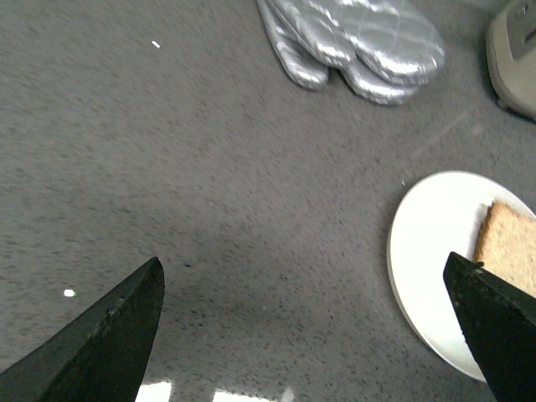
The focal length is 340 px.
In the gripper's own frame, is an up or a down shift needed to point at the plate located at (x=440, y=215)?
Go down.

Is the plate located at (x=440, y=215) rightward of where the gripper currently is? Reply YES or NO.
YES

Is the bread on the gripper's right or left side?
Looks like right.

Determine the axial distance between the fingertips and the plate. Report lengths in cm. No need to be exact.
20 cm in the pointing direction.

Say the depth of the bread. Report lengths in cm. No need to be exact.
It's about 31 cm away.

